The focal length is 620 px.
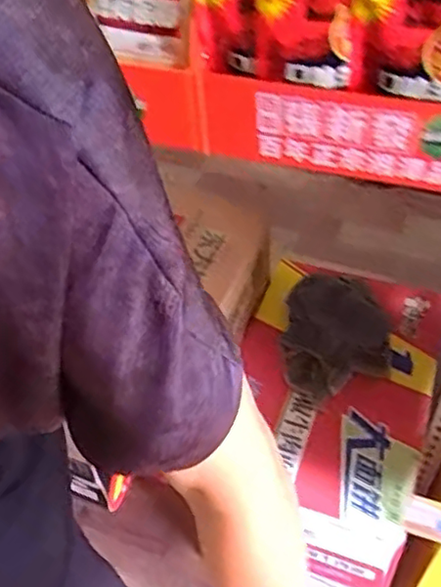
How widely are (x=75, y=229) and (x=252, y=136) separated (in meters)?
0.417

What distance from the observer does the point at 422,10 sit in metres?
0.466

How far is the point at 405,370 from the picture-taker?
0.985 m

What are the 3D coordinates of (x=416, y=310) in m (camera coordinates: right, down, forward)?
(0.324, 0.027, 1.027)

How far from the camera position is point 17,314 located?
244mm

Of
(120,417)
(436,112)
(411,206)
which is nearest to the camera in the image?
(120,417)

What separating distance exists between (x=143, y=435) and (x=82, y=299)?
8.3cm

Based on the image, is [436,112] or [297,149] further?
[297,149]

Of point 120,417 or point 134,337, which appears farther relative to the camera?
point 120,417

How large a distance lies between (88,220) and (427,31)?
36.9cm

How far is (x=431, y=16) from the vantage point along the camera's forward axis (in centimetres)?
46.6

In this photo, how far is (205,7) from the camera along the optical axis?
53.8 cm

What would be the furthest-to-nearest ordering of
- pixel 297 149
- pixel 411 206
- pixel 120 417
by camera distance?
pixel 411 206 > pixel 297 149 > pixel 120 417

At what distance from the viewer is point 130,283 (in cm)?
25.7

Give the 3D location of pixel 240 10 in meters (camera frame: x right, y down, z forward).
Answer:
(0.017, -0.243, 0.526)

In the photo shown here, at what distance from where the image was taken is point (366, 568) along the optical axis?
2.953ft

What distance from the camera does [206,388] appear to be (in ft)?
1.007

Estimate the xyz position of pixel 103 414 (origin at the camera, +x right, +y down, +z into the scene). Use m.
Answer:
(-0.057, 0.059, 0.305)

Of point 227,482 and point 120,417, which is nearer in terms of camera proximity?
point 120,417

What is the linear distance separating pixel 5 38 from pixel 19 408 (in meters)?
0.213

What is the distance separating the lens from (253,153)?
628mm

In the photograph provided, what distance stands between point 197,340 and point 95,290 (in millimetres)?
65

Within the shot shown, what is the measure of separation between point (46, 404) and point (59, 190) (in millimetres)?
165
